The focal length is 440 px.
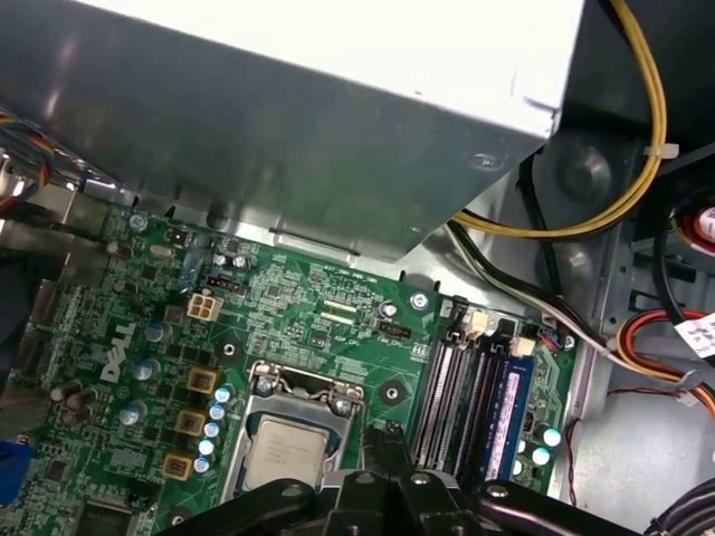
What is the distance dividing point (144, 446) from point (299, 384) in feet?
0.233

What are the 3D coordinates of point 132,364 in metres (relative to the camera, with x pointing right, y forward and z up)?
(-0.098, 0.191, -0.040)

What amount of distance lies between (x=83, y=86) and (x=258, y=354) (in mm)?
128

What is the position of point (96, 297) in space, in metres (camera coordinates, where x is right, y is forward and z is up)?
(-0.115, 0.192, -0.011)

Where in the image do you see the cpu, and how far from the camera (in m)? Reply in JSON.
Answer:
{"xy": [288, 452], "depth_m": 0.186}

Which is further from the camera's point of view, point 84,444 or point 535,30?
point 84,444

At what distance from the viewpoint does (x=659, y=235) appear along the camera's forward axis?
0.156 metres

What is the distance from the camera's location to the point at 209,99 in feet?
0.273

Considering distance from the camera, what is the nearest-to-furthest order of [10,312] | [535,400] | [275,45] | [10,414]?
[275,45]
[10,312]
[10,414]
[535,400]

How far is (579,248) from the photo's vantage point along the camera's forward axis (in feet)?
0.729

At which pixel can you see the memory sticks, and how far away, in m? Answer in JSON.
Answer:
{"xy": [475, 391], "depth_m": 0.195}

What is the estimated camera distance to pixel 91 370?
18.9cm

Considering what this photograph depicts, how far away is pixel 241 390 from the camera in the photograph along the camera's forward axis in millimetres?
192

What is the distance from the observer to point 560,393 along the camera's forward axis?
20.3 cm

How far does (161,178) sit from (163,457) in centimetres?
11.7

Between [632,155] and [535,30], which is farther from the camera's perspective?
[632,155]

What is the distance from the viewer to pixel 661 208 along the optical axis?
0.196 m

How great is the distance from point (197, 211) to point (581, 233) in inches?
6.50

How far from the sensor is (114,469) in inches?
7.29
